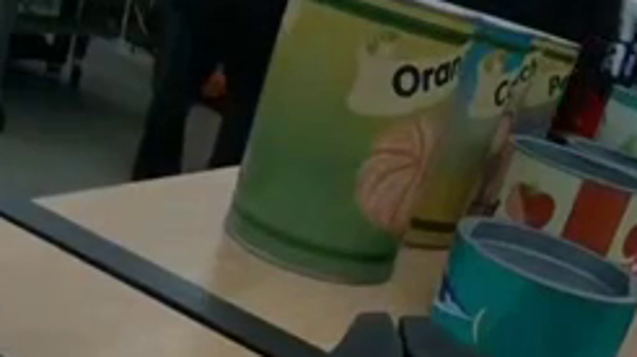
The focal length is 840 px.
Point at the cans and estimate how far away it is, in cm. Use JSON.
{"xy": [356, 120], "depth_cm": 27.5}
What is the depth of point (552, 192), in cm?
30.4
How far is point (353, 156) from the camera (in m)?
0.279
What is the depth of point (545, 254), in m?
0.298
